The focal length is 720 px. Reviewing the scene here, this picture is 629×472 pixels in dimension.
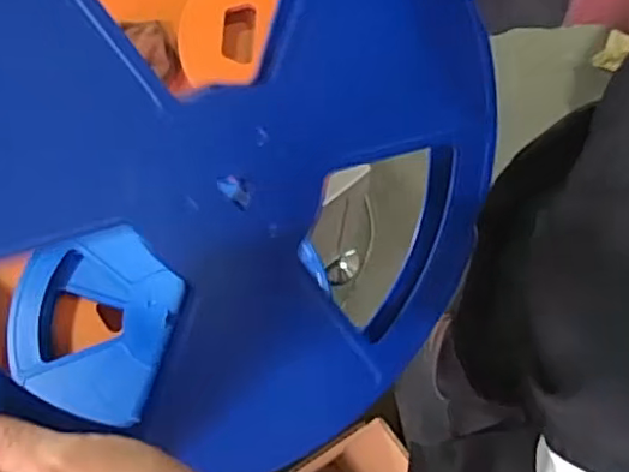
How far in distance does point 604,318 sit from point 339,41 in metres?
0.18

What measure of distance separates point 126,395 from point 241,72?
0.41 m

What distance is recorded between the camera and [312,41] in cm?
34.5

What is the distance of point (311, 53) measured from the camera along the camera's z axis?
34.6 centimetres

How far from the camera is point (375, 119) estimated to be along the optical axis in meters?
0.38

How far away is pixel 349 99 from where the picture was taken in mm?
364

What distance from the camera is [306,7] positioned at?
339mm

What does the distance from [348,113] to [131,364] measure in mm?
446

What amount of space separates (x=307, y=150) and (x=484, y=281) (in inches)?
7.15

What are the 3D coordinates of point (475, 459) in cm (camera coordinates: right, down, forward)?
(9.6, 13.4, 43.1)

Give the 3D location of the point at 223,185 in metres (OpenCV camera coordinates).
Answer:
(-0.043, -0.024, 0.344)

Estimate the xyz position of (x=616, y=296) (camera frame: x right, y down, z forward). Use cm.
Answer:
(10.4, 2.1, 25.1)

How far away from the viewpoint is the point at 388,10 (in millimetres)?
370

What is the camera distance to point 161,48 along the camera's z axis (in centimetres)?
86.0

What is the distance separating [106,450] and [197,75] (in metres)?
0.67

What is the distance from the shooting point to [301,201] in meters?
0.37

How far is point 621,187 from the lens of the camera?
0.27m
